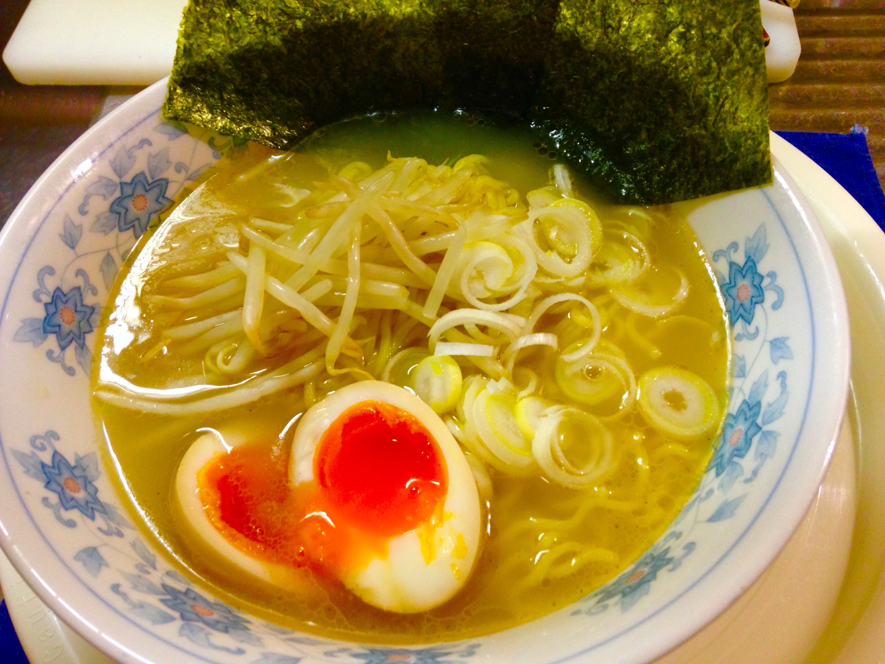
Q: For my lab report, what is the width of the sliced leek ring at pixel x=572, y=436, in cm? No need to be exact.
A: 2 cm
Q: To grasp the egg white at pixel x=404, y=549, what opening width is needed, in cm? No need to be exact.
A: 4 cm
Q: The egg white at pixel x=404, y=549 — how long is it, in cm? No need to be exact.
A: 5 cm
